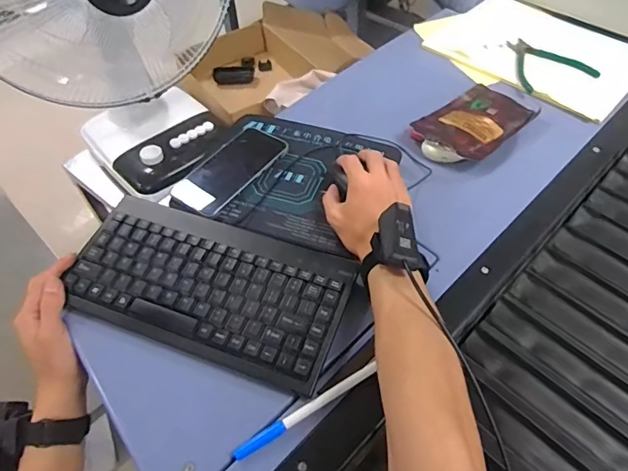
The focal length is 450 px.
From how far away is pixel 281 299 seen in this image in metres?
0.455

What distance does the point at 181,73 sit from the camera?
930 mm

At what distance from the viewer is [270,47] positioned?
125.9 cm

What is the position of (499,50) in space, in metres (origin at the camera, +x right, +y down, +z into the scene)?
(0.309, -0.307, 0.753)

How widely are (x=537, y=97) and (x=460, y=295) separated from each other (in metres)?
0.370

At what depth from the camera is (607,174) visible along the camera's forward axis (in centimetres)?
59.5

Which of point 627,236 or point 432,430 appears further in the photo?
point 627,236

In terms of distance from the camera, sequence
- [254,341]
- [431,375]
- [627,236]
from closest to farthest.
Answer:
[431,375] → [254,341] → [627,236]

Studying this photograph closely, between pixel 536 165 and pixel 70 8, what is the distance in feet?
2.530

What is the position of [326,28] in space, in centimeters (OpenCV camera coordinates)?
(3.7, -62.0, 135.5)

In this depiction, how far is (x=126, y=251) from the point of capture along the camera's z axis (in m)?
0.495

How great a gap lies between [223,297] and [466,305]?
0.255 metres

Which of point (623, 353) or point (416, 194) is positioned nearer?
point (623, 353)

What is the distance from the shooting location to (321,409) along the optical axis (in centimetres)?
40.6

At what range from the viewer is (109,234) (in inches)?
19.89

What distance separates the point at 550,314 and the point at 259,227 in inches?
13.08

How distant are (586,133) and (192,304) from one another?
574 mm

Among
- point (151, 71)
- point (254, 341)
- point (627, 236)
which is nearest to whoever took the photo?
point (254, 341)

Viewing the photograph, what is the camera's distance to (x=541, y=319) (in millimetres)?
475

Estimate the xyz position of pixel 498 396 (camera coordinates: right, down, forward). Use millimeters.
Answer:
(175, 152, 428)

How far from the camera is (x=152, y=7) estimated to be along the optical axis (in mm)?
811

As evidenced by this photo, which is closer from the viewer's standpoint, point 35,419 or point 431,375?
point 431,375

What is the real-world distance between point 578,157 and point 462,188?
0.170 m
